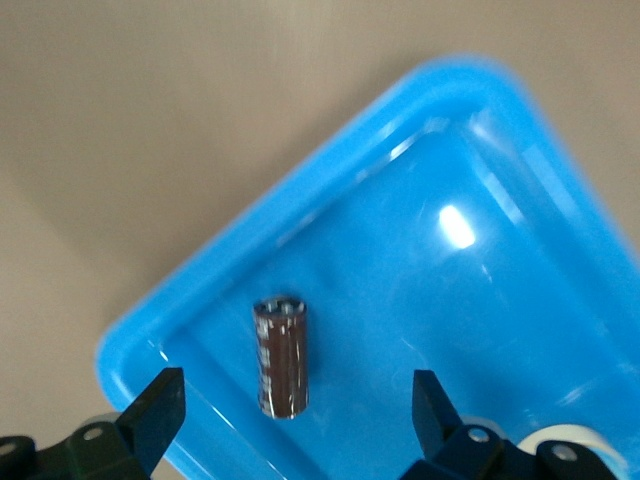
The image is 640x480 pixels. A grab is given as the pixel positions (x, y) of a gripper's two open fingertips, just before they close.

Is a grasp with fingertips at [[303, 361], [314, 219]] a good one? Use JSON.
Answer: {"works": false, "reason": "finger_hits_object"}

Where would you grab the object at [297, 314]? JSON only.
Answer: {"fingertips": [[244, 349], [328, 350]]}

